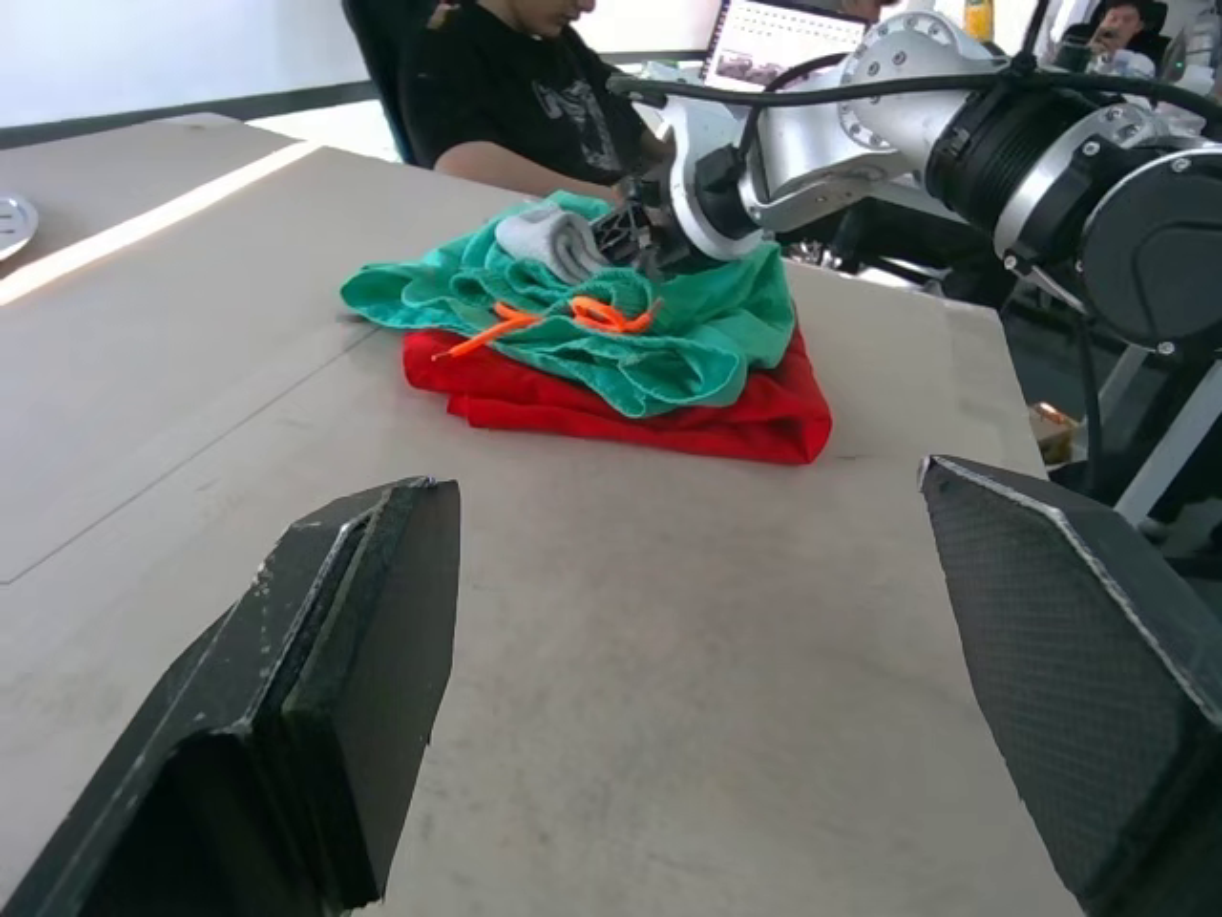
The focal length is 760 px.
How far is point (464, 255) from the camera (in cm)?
45.5
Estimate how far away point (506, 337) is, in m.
0.387
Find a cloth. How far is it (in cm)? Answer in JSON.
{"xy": [722, 319], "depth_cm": 42.3}
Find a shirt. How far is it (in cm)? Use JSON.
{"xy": [493, 85], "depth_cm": 96.5}
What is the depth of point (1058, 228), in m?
0.279
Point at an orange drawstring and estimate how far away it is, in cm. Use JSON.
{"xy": [592, 314], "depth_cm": 37.7}
